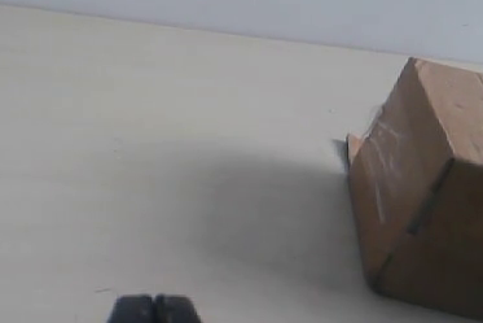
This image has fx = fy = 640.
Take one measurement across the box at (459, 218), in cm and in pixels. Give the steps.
Real span ≈ 16.0 cm
Opposite edges: (459, 69), (459, 313)
Apparent span = 313 - 69 = 244 px
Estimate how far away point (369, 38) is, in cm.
72.5
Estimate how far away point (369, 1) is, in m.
0.698
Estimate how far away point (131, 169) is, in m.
0.462
